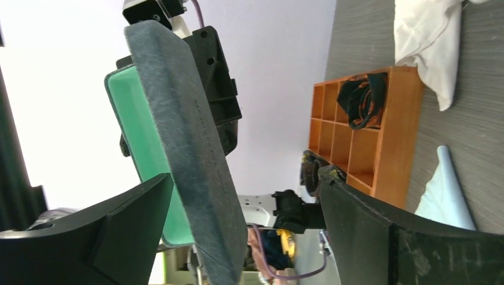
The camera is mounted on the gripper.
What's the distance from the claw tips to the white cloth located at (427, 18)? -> Around 0.335 m.
